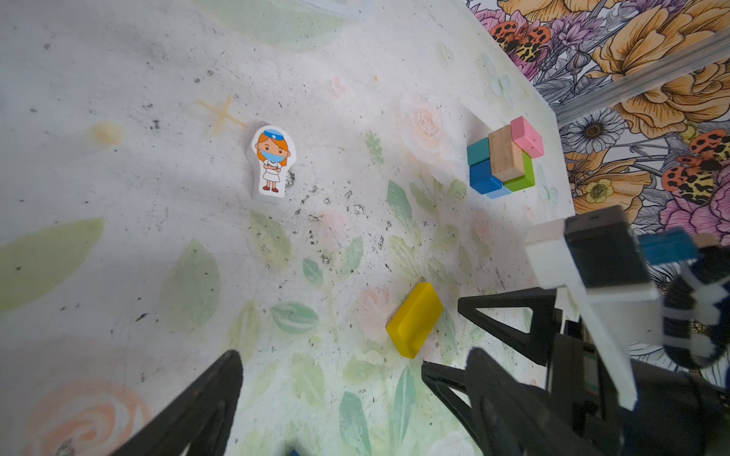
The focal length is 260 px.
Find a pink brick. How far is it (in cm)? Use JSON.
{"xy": [526, 136], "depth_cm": 32.1}
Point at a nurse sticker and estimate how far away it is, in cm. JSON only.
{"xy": [272, 155], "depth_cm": 18.0}
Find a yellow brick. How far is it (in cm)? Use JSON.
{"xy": [409, 328], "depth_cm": 22.2}
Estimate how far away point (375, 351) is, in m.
0.214
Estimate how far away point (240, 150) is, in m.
0.183
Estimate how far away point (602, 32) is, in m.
0.569
